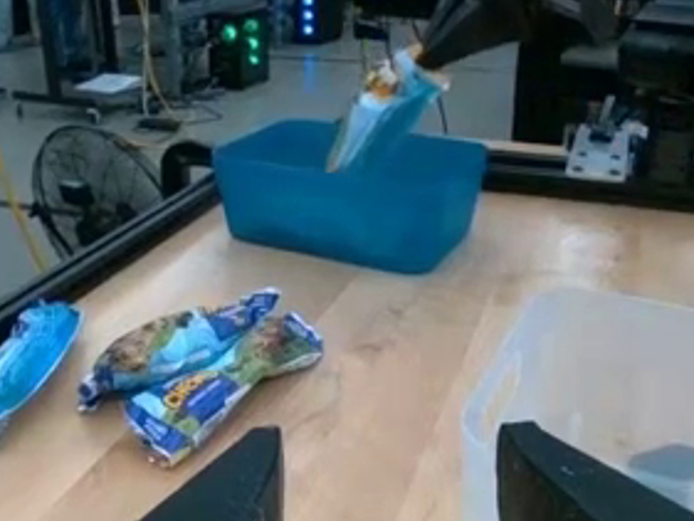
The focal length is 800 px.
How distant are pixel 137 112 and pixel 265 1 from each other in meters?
1.34

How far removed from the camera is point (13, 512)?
33.1 centimetres

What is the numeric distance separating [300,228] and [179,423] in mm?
242

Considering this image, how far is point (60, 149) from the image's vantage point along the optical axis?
207.5cm

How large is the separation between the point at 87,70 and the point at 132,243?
417.2 cm

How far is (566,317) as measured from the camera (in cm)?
34.6

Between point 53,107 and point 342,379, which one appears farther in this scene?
point 53,107

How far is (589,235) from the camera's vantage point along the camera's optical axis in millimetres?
642

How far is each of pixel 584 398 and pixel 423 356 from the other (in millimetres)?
118

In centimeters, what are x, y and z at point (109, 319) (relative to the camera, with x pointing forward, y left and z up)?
(50.0, 15.1, -3.8)

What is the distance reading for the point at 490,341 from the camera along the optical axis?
0.48 metres

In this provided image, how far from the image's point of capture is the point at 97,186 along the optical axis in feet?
6.66

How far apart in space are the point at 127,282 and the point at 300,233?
0.13 metres

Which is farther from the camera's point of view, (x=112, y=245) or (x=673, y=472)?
(x=112, y=245)

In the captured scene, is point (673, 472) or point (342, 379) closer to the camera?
point (673, 472)

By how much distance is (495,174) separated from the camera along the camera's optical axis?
2.440 ft

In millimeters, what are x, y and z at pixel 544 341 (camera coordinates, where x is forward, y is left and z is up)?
(342, -83, -35)

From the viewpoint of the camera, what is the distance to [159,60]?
4.62m

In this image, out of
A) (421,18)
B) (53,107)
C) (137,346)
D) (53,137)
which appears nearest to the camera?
(137,346)

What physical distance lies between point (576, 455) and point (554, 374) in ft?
0.88

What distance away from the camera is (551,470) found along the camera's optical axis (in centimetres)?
8.8

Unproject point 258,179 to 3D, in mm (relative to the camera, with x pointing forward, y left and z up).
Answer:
(586, 66, 59)

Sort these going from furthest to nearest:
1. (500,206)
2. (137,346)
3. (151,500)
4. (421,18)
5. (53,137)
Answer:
(53,137) → (421,18) → (500,206) → (137,346) → (151,500)
